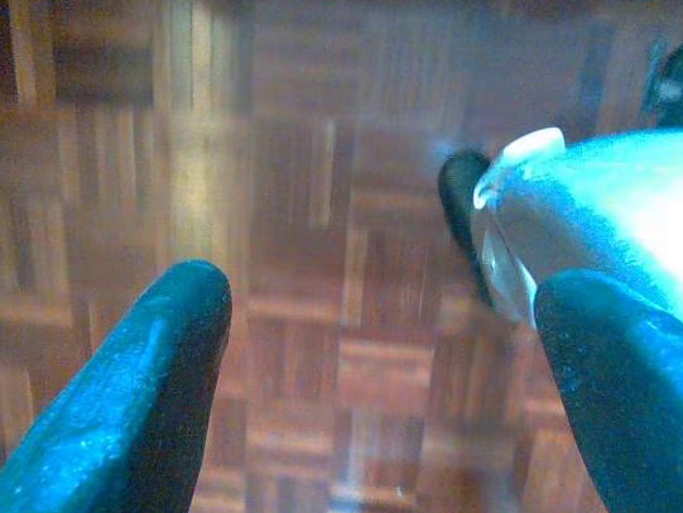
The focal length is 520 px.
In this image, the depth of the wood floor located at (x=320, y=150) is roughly 629 mm.
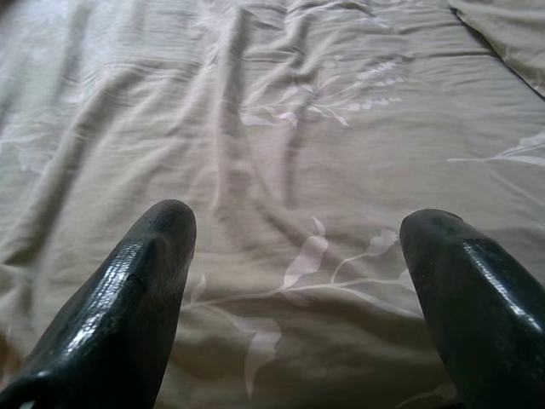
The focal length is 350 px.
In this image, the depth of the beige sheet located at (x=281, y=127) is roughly 367 mm.
